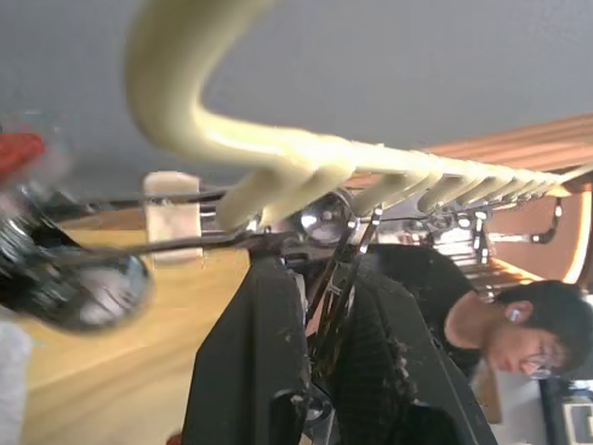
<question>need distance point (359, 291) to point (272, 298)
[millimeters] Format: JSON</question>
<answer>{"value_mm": 16}</answer>
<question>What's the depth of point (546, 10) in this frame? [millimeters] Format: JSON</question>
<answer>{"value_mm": 414}</answer>
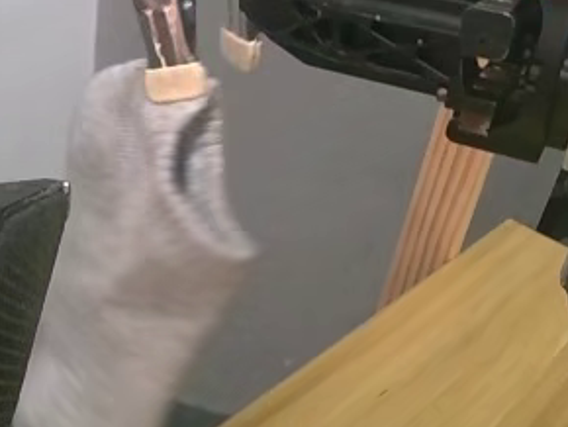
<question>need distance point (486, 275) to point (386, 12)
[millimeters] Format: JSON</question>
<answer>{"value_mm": 391}</answer>
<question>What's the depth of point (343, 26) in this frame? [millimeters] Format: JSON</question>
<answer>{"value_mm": 220}</answer>
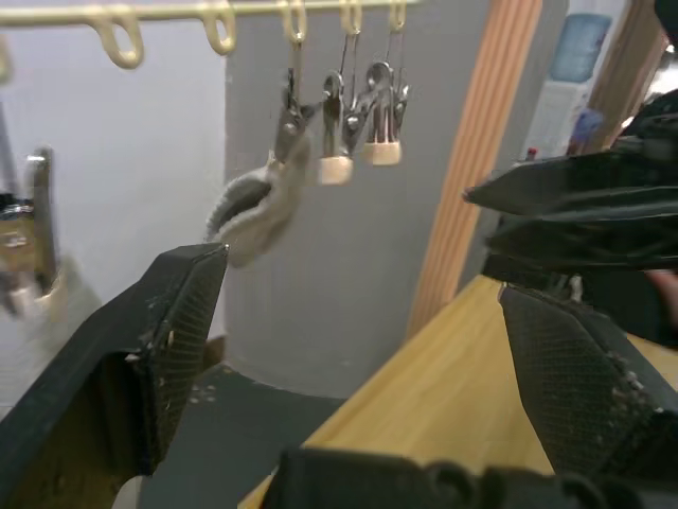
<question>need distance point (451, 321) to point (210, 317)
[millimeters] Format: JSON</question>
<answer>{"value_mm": 433}</answer>
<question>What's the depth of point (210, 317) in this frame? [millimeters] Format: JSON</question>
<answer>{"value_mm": 93}</answer>
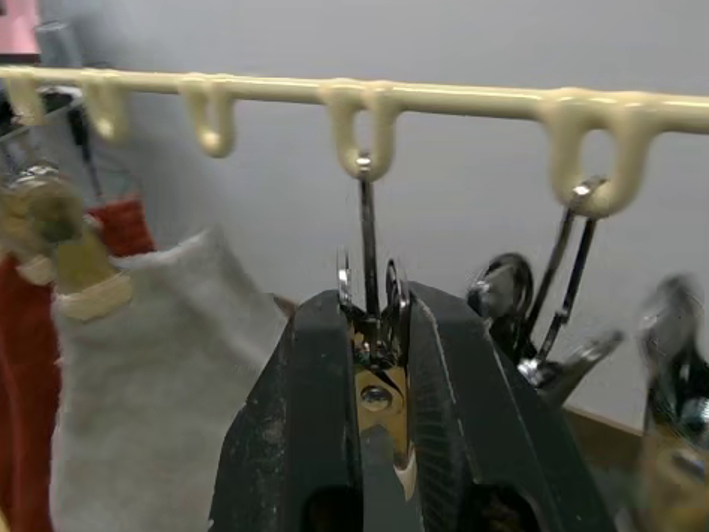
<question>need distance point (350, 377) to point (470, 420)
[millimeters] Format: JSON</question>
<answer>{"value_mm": 15}</answer>
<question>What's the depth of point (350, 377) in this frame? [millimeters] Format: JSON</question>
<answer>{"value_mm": 73}</answer>
